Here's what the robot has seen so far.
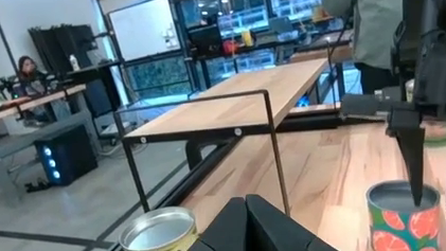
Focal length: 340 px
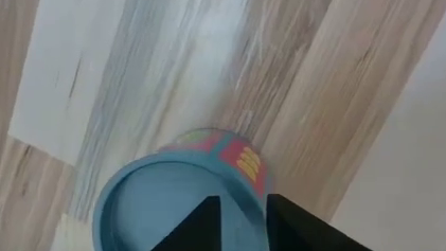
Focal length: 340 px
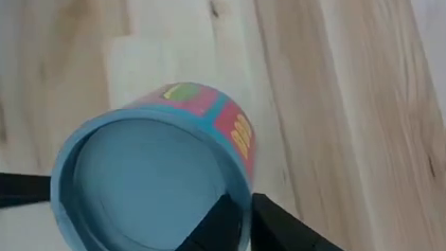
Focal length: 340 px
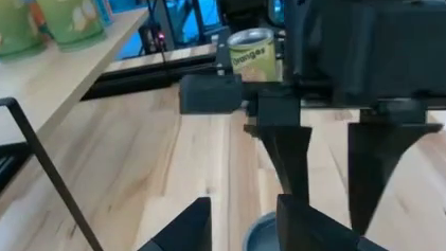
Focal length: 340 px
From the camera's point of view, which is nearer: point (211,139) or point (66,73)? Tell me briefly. Point (66,73), by the look of it.
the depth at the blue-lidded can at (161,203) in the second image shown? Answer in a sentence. It's roughly 0.12 meters from the lens.
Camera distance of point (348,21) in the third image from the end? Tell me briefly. Somewhere near 0.15 meters.
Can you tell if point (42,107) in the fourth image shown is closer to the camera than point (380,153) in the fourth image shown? No
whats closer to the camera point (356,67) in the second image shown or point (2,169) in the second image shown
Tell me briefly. Point (356,67) in the second image shown.
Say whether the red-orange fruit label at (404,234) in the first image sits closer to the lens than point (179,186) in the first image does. Yes
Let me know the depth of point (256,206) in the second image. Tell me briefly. 0.11 meters, roughly.
